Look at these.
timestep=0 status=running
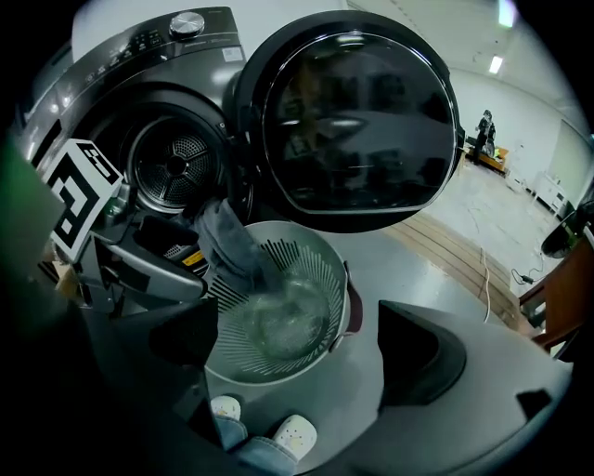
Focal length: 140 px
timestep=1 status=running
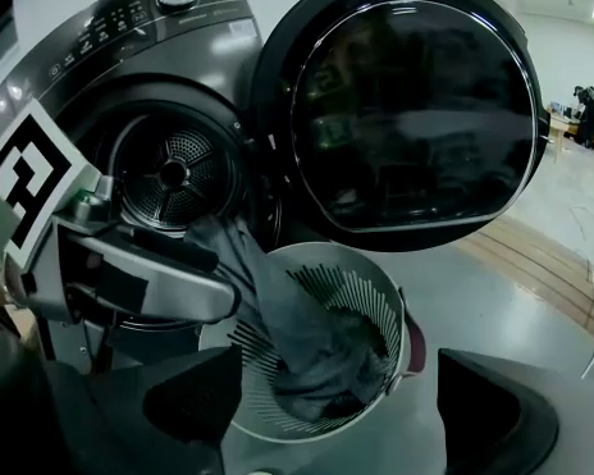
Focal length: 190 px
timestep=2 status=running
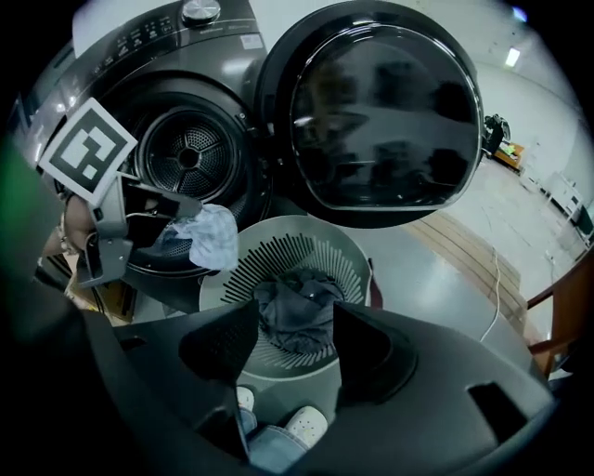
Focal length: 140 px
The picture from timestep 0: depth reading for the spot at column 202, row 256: 358 mm
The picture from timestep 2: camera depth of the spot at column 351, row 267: 301 mm
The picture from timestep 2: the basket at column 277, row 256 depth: 464 mm
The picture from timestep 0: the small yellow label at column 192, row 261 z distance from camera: 345 mm
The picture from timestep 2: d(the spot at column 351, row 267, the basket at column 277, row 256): 247 mm
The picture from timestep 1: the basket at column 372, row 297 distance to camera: 362 mm
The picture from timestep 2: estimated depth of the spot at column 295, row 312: 366 mm
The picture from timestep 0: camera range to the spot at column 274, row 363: 326 mm
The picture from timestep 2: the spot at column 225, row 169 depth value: 644 mm
